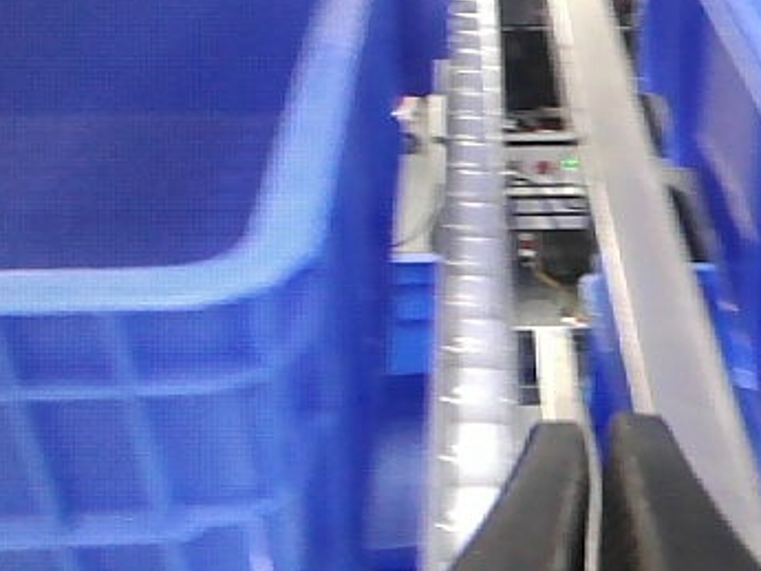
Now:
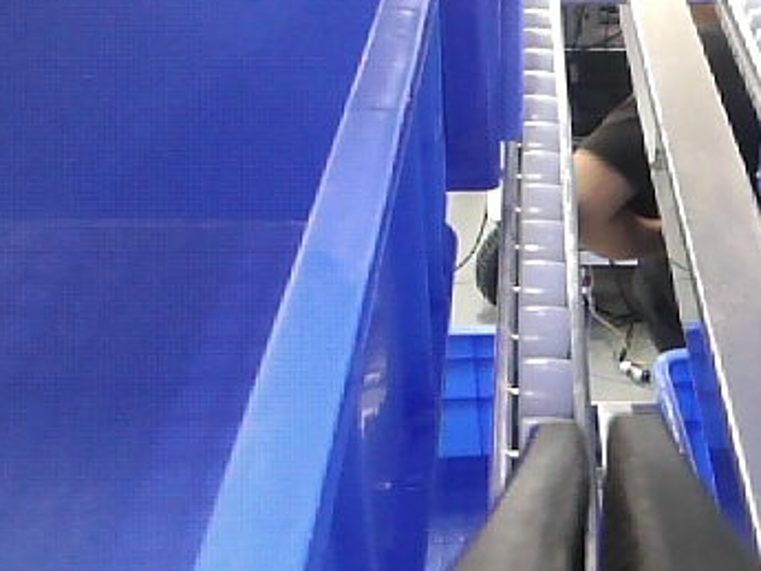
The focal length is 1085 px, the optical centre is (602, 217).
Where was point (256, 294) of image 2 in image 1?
[250, 164]
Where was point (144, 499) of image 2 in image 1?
hidden
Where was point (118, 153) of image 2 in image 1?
[137, 62]
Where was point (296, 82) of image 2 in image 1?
[276, 4]
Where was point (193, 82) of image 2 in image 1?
[196, 5]
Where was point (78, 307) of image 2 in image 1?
[114, 173]
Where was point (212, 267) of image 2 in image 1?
[214, 147]
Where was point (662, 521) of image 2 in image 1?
on the gripper
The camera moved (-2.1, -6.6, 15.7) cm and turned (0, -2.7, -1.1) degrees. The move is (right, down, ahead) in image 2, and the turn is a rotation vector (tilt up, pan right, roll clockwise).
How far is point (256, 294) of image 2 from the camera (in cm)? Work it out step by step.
In image 1: (250, 164)
Lens distortion: small
With the camera's turn undone = (250, 164) rotated by (0, 2.7, 1.1) degrees = (307, 159)
Shift in y = 159 - 294 = -135 px
Pixels from centre = 159 - 217 = -58 px
Depth = (focal length × move down - pixels from centre × move ahead) / shift = (1085 × (-6.6) - (-58) × 15.7) / (-135) = (-7161 - (-910.6)) / (-135) = -6250.4 / (-135) = 46.3 cm
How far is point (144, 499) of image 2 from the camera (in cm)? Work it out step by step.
In image 1: hidden, so can't triangulate
Depth ≈ 36.2 cm
